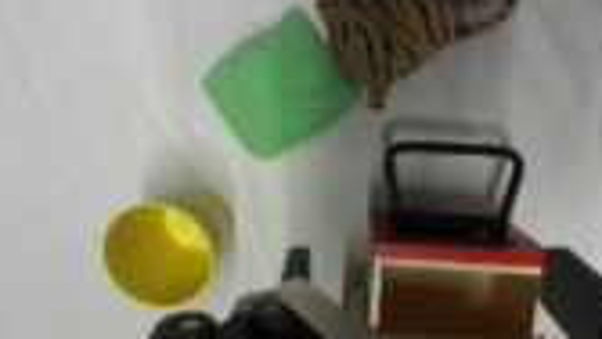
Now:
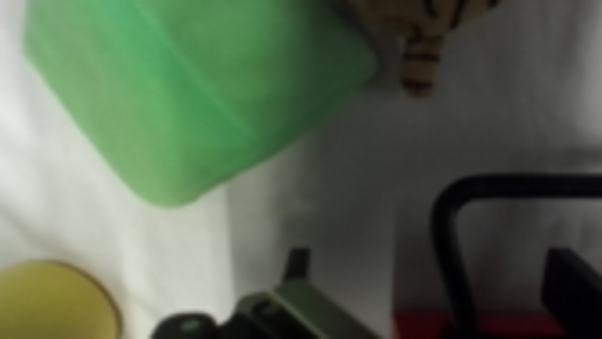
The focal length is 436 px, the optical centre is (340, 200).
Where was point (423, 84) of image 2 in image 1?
[380, 105]
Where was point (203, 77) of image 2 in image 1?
[287, 101]
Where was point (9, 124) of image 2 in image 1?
[187, 118]
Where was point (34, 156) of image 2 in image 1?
[197, 134]
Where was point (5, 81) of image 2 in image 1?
[187, 98]
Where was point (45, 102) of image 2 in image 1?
[205, 108]
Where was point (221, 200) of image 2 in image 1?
[285, 157]
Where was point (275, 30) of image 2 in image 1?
[316, 81]
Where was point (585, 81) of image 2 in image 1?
[457, 104]
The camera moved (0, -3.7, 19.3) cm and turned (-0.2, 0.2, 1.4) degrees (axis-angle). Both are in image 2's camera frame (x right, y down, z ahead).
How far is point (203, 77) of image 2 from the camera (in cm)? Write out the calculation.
Same point in image 1: (287, 101)
Lens distortion: small
With the camera's turn undone = (287, 101) rotated by (0.2, -0.2, -1.4) degrees = (283, 101)
Parallax in x = 283 - 203 = 80 px
Pixels from centre = 283 - 340 = -57 px
Depth = (focal length × move right - pixels from centre × move ahead) / parallax = (436 × 0 - (-57) × 19.3) / 80 = (0 - (-1100.1)) / 80 = 1100.1 / 80 = 13.8 cm
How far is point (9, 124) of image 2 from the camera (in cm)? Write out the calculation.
Same point in image 1: (187, 118)
Lens distortion: small
With the camera's turn undone = (187, 118) rotated by (0.2, -0.2, -1.4) degrees = (183, 120)
Parallax in x = 183 - 9 = 174 px
Pixels from centre = 183 - 340 = -157 px
Depth = (focal length × move right - pixels from centre × move ahead) / parallax = (436 × 0 - (-157) × 19.3) / 174 = (0 - (-3030.1)) / 174 = 3030.1 / 174 = 17.4 cm
